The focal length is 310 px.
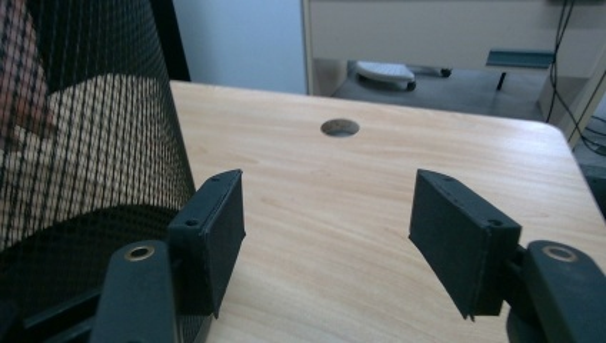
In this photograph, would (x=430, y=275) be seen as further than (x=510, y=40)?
No

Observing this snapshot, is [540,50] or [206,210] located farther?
[540,50]

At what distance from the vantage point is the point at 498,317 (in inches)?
7.74

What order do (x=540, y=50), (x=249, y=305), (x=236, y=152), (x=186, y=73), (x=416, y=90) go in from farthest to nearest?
(x=416, y=90) > (x=186, y=73) > (x=540, y=50) > (x=236, y=152) > (x=249, y=305)

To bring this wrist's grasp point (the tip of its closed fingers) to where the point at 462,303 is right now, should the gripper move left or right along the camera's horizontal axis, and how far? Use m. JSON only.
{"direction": "right", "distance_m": 0.031}

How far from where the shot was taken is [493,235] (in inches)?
2.67

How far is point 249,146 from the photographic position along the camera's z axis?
0.382 meters

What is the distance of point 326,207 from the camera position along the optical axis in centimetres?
28.7

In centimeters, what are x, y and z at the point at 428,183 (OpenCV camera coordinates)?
(3.7, 0.4, 9.2)

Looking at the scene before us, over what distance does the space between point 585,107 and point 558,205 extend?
1271 mm

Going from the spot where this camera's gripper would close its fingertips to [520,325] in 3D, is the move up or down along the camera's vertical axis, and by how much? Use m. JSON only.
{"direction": "down", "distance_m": 0.025}

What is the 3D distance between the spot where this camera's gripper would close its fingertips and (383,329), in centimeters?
13.2

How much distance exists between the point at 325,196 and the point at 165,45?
5.099ft

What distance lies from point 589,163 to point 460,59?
64.4 centimetres

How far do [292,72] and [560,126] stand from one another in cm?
124.2

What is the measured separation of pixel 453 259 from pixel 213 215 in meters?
0.062

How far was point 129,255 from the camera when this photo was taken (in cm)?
6.4

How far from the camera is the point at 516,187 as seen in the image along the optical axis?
293 millimetres

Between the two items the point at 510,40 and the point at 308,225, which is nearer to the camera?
the point at 308,225

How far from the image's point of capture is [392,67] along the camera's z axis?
1930 millimetres

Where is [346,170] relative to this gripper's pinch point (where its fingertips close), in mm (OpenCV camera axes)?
(38, -7, 218)

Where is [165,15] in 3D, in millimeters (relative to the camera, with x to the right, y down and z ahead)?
(-639, -730, 1440)

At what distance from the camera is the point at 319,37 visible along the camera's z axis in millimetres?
1484

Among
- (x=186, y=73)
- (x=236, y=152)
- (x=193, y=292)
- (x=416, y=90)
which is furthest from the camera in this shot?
(x=416, y=90)

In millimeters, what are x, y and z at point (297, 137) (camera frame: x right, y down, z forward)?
(-5, -42, 391)

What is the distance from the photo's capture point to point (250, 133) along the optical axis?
40.7 cm

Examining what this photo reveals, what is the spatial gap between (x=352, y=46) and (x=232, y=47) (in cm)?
66.4
